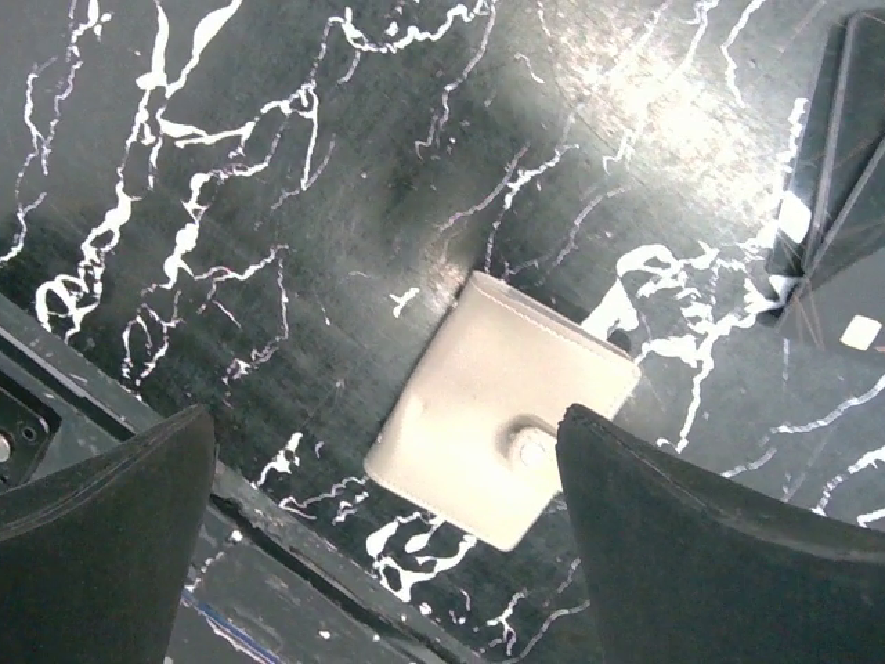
Q: how far are the fingertips from the taupe wallet near (510, 365)? Reply in plain English.
=> The gap is 4.1 inches.
